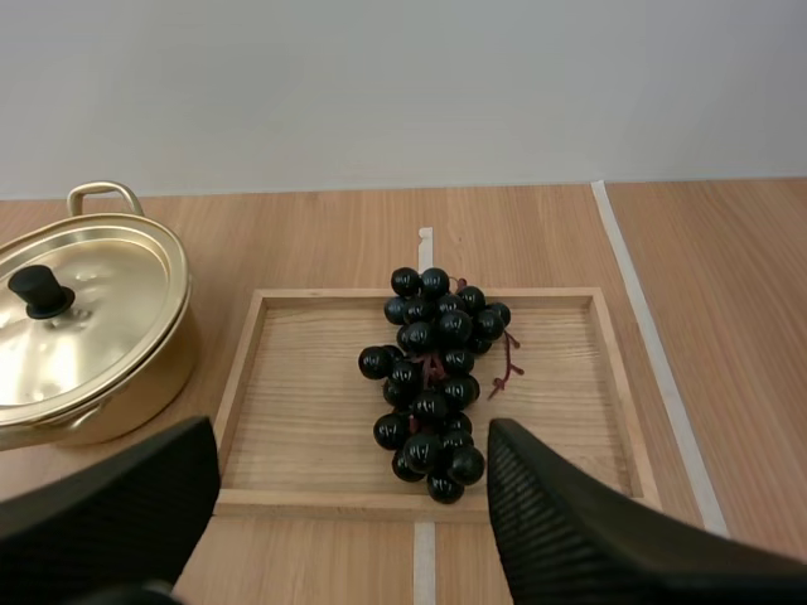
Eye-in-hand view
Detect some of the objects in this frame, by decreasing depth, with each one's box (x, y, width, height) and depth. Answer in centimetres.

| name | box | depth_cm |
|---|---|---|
| wooden tray | [216, 289, 442, 233] | 32.2 |
| black grape bunch | [358, 267, 165, 237] | 30.4 |
| gold pot | [0, 182, 198, 268] | 29.2 |

